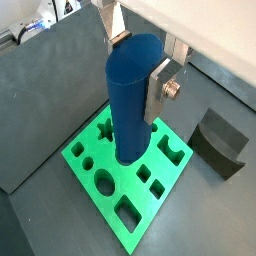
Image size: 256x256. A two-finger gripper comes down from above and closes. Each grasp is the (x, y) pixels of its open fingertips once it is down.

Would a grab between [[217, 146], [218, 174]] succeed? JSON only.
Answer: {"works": true}

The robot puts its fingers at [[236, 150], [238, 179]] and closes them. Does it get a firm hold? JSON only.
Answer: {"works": false, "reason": "off_balance"}

